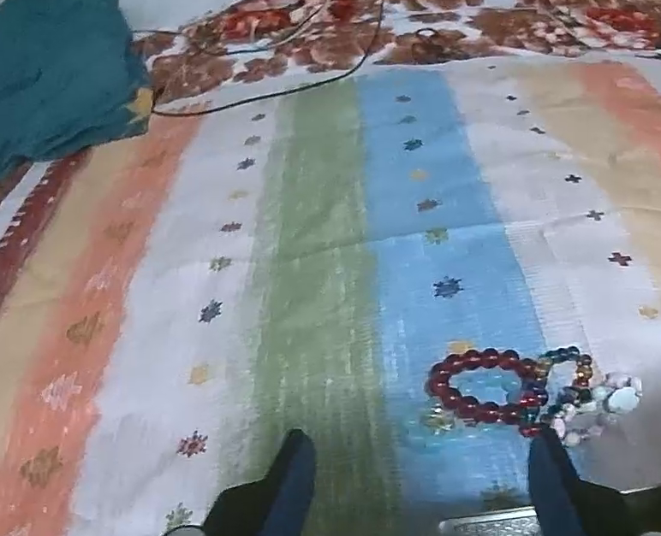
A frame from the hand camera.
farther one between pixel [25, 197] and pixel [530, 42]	pixel [530, 42]
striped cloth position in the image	[582, 229]
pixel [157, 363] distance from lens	15.1 in
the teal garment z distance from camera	30.3 in
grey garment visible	NO
